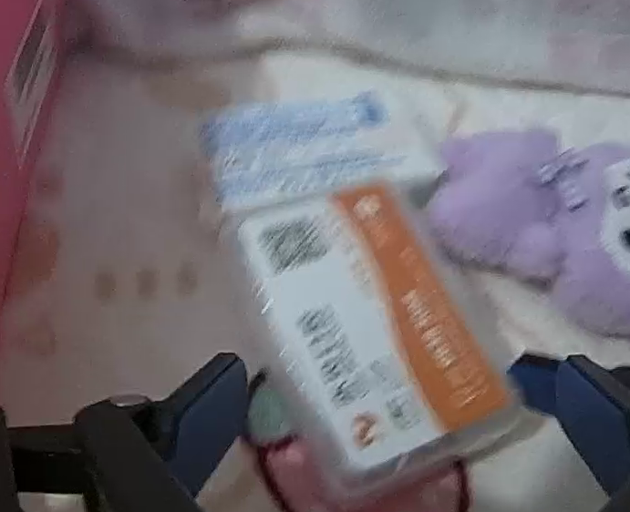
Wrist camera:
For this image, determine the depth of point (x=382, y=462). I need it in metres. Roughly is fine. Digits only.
0.17
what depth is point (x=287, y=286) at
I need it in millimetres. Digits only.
189
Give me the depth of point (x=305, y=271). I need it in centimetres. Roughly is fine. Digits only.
19
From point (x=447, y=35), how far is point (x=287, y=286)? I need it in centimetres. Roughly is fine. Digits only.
15
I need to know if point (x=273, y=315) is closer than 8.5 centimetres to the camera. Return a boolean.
False
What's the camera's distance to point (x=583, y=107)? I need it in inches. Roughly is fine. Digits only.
11
